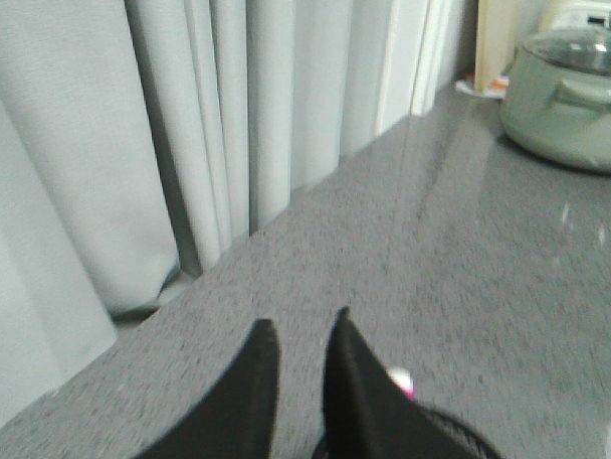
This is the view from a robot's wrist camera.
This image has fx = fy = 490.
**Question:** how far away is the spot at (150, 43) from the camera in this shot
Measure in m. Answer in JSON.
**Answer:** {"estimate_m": 0.334}

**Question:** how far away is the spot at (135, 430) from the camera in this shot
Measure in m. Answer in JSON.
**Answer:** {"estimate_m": 0.328}

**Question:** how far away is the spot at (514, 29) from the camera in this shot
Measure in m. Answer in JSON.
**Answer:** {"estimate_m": 0.968}

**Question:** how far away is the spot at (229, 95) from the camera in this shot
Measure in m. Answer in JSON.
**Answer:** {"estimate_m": 0.441}

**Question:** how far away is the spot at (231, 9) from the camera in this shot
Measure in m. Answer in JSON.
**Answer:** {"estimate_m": 0.397}

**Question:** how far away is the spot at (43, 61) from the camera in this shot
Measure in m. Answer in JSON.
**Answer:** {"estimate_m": 0.289}

